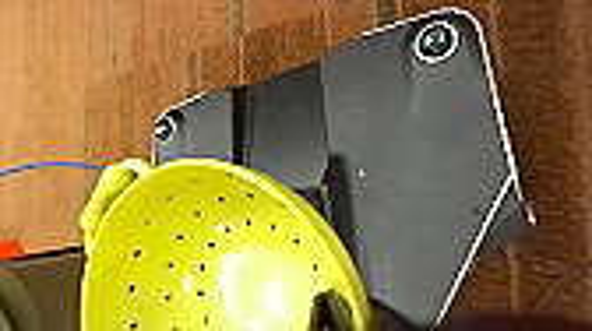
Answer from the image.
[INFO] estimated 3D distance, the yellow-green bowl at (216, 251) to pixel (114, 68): 133.3 cm
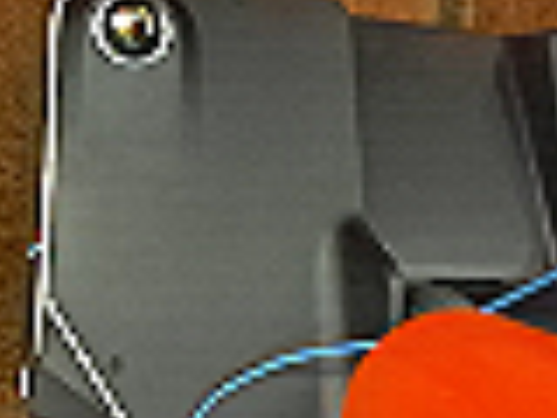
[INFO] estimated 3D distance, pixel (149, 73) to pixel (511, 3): 65.5 cm
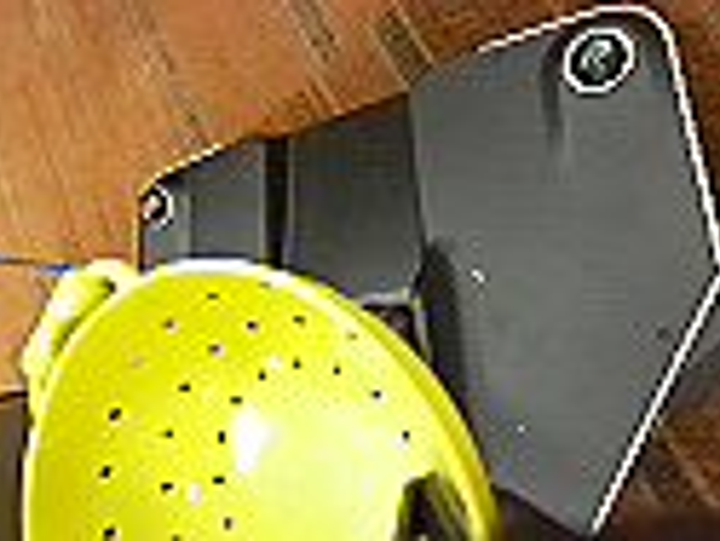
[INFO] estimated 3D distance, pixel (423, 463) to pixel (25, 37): 164.0 cm
